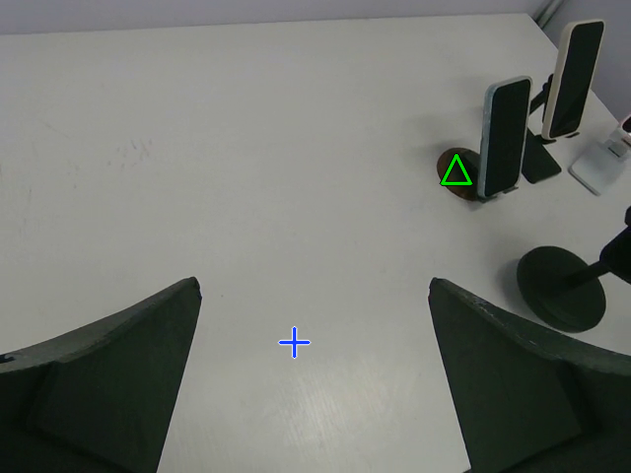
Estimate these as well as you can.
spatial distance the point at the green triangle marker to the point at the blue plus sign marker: 13.6 in
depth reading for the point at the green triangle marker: 22.1 in
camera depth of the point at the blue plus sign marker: 16.4 in
